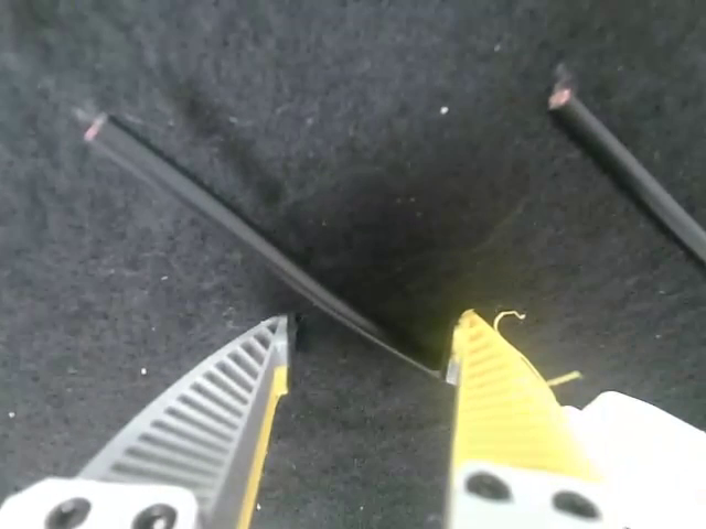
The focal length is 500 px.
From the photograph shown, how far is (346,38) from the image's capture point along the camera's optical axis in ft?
0.281

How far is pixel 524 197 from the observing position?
0.101 meters

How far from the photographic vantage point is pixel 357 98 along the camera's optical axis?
0.300 feet

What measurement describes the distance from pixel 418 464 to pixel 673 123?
0.354 feet

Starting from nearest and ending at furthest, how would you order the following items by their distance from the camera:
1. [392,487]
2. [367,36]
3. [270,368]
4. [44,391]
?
[367,36]
[270,368]
[44,391]
[392,487]

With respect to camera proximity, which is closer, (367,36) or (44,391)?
(367,36)

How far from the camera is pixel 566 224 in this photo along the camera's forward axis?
10.4 centimetres

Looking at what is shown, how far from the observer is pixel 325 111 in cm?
9.3

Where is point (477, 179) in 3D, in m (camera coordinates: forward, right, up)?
(0.099, 0.027, 0.015)

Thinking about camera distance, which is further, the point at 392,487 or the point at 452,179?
the point at 392,487

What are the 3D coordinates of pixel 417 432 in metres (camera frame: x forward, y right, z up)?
(0.139, 0.021, -0.049)

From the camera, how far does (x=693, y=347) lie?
12.1 centimetres

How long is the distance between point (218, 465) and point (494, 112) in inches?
3.05

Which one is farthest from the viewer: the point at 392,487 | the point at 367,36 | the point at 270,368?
the point at 392,487

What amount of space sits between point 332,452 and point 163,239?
7.8cm

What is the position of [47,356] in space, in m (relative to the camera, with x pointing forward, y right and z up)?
(0.124, -0.072, -0.025)

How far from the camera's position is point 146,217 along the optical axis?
0.342 ft

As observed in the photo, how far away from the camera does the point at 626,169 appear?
9.6 cm

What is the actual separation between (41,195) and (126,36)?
38 millimetres

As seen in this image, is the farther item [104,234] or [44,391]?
[44,391]

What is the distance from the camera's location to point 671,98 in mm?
90

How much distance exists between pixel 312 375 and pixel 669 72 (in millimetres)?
98

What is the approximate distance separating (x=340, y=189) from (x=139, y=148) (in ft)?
0.128
